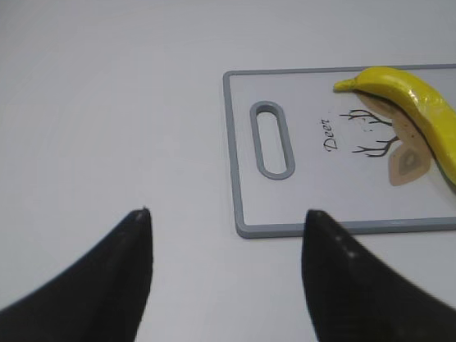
1. For the next grasp on the banana at [420, 100], shift left or shift right?
Right
2. How deep is the banana at [420, 100] relative to the fingertips, in the gripper's pointing direction?
32 cm
